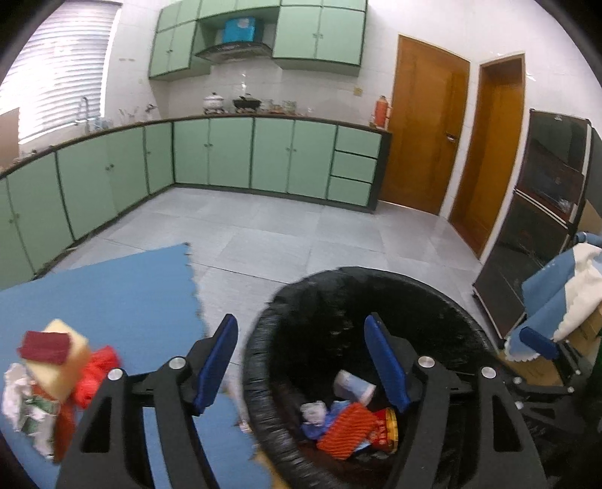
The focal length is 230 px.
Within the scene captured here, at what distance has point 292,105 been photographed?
5.570 feet

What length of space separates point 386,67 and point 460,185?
145.1cm

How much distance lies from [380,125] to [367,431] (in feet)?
6.915

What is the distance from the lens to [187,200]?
1.865m

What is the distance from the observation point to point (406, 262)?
1.390 metres

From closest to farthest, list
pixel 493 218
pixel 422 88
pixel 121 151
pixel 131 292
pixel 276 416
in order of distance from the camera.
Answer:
pixel 276 416 → pixel 131 292 → pixel 121 151 → pixel 493 218 → pixel 422 88

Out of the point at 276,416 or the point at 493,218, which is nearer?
the point at 276,416

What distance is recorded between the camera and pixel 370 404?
370 mm

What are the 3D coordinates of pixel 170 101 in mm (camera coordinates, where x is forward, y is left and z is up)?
(2078, 1653, 1957)

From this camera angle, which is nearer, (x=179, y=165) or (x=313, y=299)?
(x=313, y=299)

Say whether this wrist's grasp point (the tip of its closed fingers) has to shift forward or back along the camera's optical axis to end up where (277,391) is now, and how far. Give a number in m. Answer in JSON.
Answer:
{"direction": "forward", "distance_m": 0.091}

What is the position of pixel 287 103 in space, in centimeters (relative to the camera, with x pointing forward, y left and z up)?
(168.5, 11.4, 132.6)

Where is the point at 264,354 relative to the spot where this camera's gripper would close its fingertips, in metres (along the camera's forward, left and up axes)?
(0.083, 0.036, -0.064)

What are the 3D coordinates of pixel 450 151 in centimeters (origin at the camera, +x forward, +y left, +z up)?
(193.5, -162.9, 114.3)

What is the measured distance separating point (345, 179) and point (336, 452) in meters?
1.904

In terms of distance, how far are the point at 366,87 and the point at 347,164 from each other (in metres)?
0.963

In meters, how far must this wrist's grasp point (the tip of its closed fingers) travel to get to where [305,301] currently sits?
0.170

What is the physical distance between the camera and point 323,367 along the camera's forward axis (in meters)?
0.365

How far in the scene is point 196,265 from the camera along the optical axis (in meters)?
1.146

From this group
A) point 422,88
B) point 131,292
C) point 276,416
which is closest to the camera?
point 276,416

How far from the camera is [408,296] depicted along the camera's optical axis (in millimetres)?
344

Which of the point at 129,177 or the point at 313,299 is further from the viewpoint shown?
the point at 129,177

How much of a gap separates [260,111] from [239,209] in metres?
1.006

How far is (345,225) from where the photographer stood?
173.7 cm

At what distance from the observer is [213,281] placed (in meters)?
1.063

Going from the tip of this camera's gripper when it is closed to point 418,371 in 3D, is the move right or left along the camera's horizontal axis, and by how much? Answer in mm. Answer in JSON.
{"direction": "right", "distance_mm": 42}

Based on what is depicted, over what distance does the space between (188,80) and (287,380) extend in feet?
10.211
